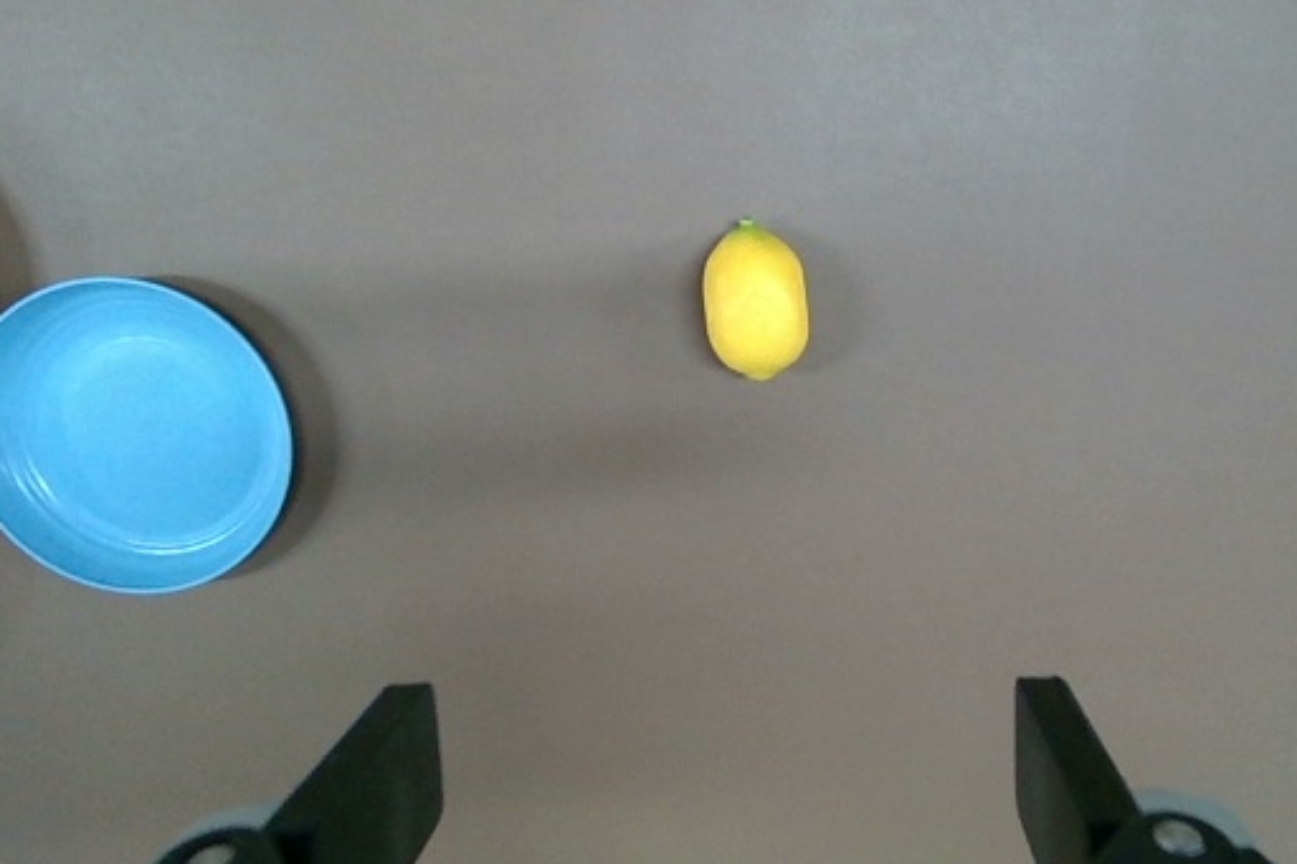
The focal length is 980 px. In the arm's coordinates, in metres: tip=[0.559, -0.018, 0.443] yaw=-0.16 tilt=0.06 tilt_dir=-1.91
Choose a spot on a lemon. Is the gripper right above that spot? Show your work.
Lemon: at (756, 307)
Going straight down, the gripper lands at: (774, 326)
Error right in the picture ≈ -0.010 m
Error up in the picture ≈ 0.011 m
Picture right, in the arm's axes = (cos(yaw), sin(yaw)) = (cos(-0.16), sin(-0.16)) = (0.987, -0.159)
Picture up, in the arm's axes = (-sin(yaw), cos(yaw)) = (0.159, 0.987)
Move = error right × picture right + error up × picture up = -0.010 × (0.987, -0.159) + 0.011 × (0.159, 0.987) = (-0.008, 0.012) m
New position = tip + move = (0.559, -0.018) + (-0.008, 0.012) = (0.551, -0.006) m
Distance to move = √((-0.008)² + 0.012²) = 0.014 m
Lined up (within 0.02 m)? 0.014 < 0.02, so yes
